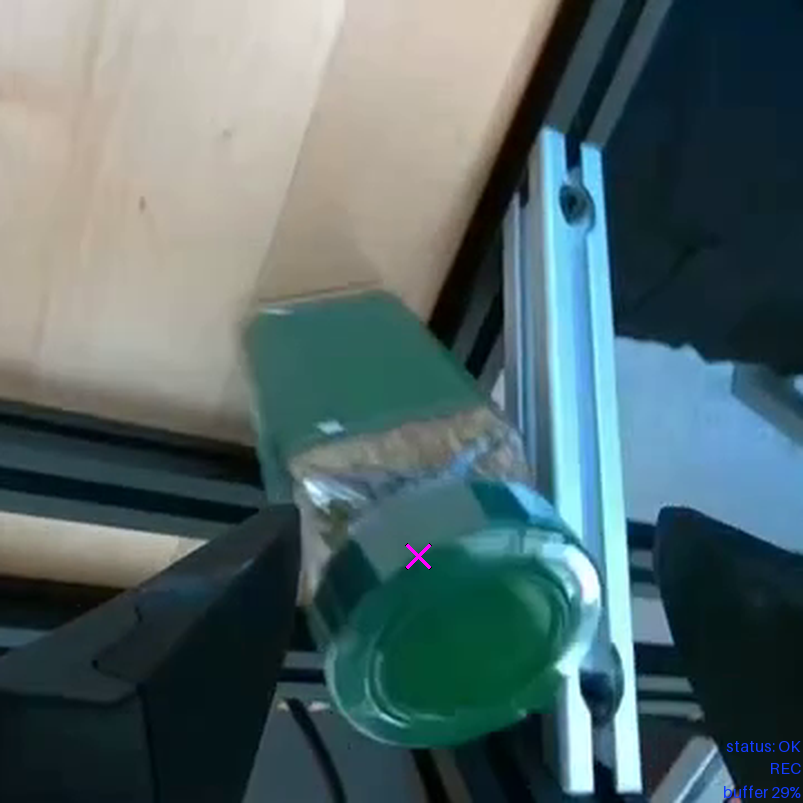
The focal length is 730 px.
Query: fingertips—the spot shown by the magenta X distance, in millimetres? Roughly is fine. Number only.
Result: 11
